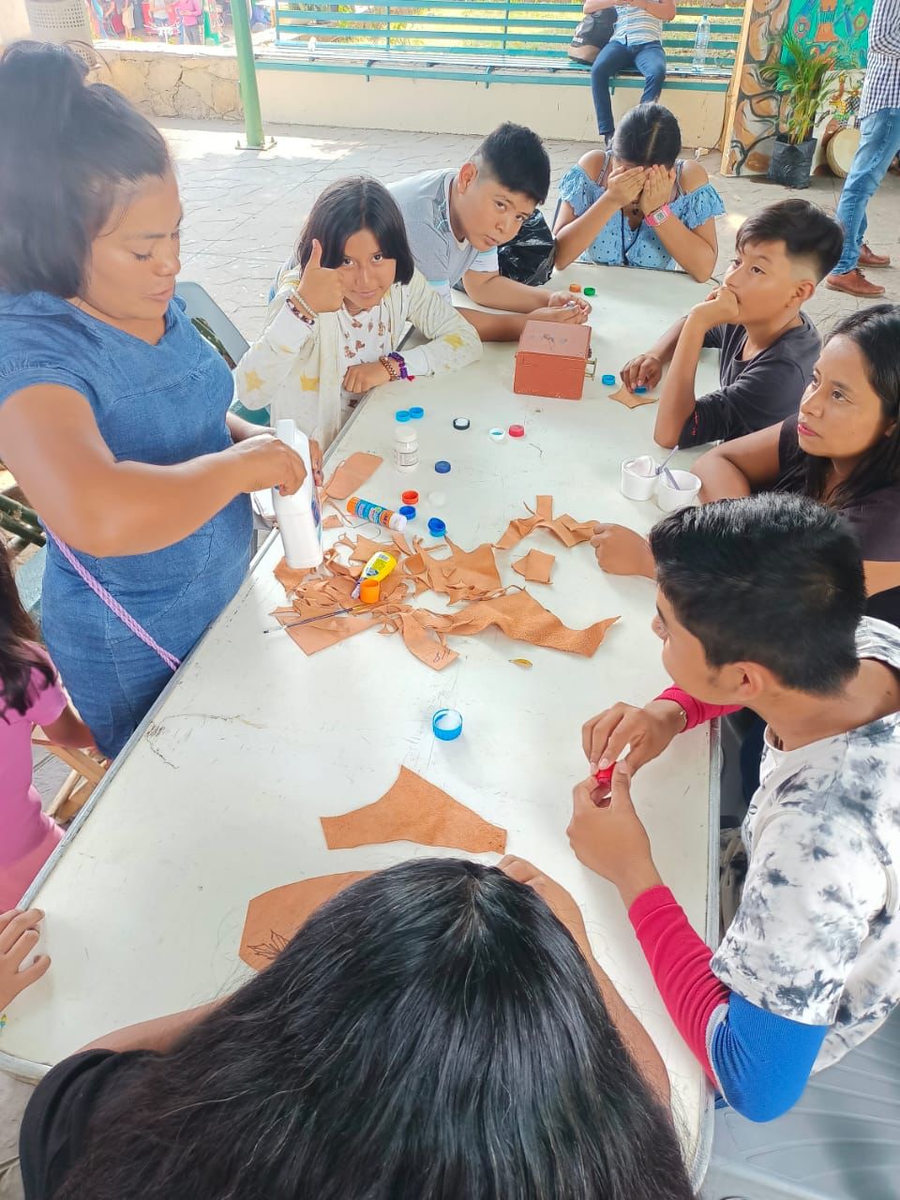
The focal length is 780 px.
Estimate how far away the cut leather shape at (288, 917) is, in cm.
87.5
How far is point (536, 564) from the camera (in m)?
1.410
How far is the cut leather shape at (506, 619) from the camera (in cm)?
127.7
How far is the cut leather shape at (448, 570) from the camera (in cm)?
139.3
